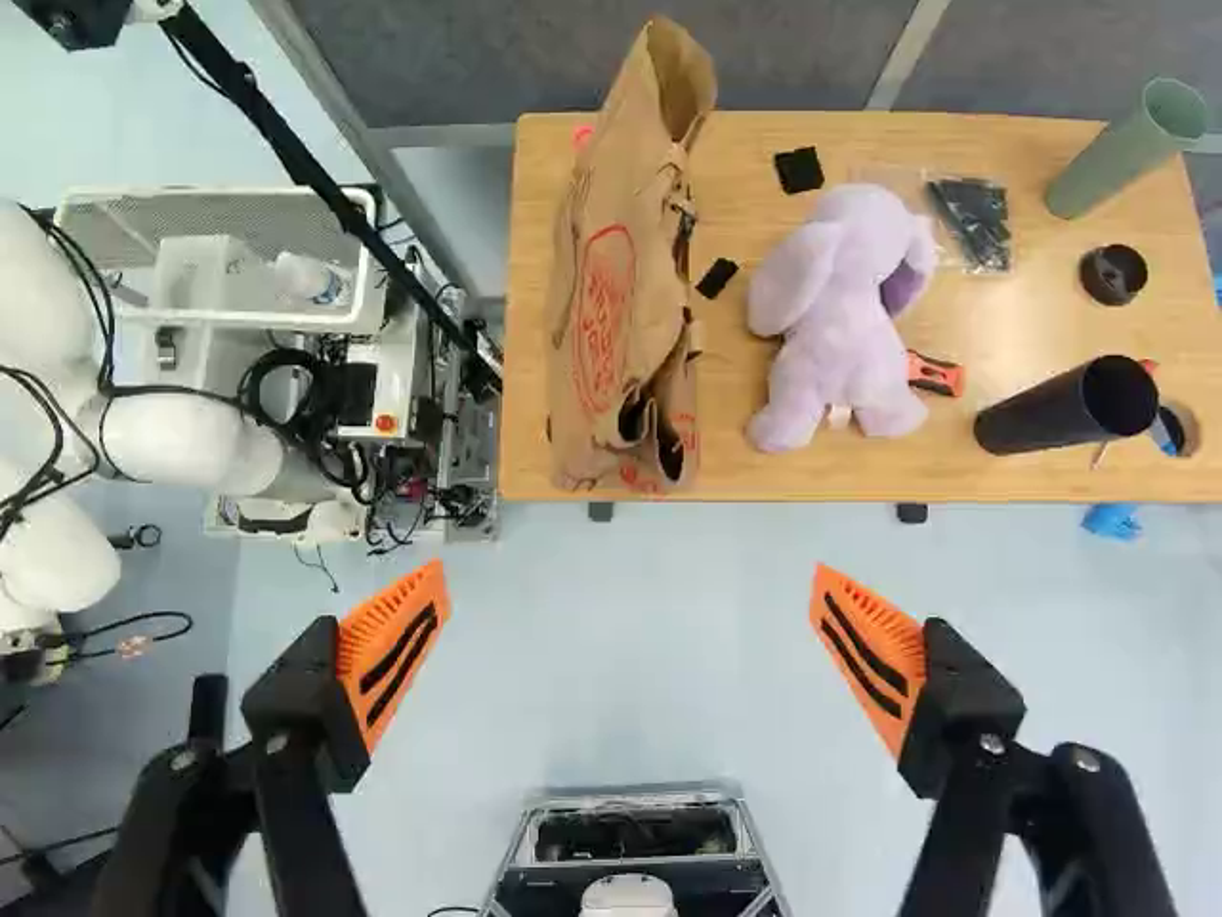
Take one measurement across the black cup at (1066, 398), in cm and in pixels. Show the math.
Physical span ≈ 8.1 cm
Edges: (1061, 372), (1077, 445)
Apparent span = √((1077 - 1061)² + (445 - 372)²) = 75 px
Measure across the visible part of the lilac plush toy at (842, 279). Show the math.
Physical span ≈ 24.5 cm
Edges: (842, 186), (842, 409)
Apparent span = 409 - 186 = 223 px
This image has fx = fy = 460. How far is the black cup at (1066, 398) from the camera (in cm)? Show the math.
Depth = focal length · physical span / apparent span = 460 · 8.1 / 75 = 49.7 cm
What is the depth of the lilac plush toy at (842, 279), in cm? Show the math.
Depth = focal length · physical span / apparent span = 460 · 24.5 / 223 = 50.5 cm
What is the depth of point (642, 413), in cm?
30.0
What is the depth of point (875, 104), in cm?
70.8
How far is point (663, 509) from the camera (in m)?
1.290
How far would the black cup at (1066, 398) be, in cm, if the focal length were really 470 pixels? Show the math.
Depth = focal length · physical span / apparent span = 470 · 8.1 / 75 = 50.8 cm
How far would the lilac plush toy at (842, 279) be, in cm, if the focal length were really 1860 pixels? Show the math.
Depth = focal length · physical span / apparent span = 1860 · 24.5 / 223 = 204.3 cm
